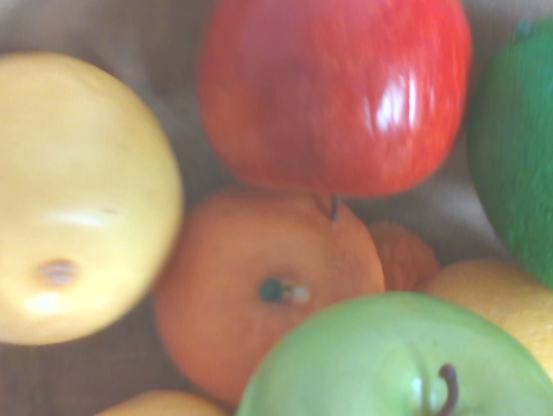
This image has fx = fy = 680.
Who's farther from the camera here, the spot at column 134, row 8 or the spot at column 387, row 237?
My answer is the spot at column 387, row 237.
between the spot at column 130, row 44 and the spot at column 60, row 86 which is further from camera
It's the spot at column 130, row 44.
Say the depth of the spot at column 475, row 408. A rough figure will do.
Depth: 14 cm.
Is the gap between the camera and the spot at column 201, row 355 smaller than 11 cm? Answer yes or no.
no
What depth does the camera see the spot at column 132, row 325 at? A rough figure will do.
The depth is 23 cm.
